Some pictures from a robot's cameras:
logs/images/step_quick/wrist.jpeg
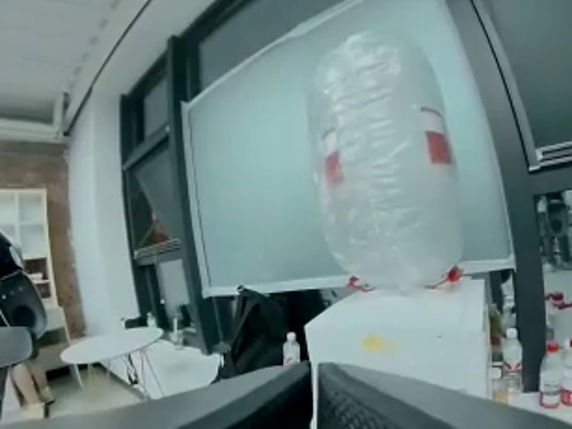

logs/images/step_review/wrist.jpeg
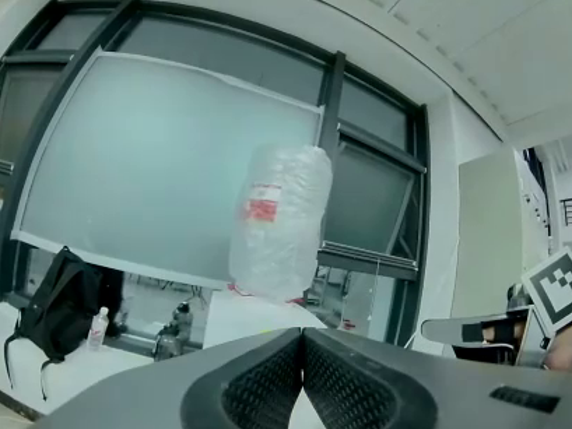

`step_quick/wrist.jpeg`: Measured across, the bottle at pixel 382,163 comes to 25.7 centimetres.
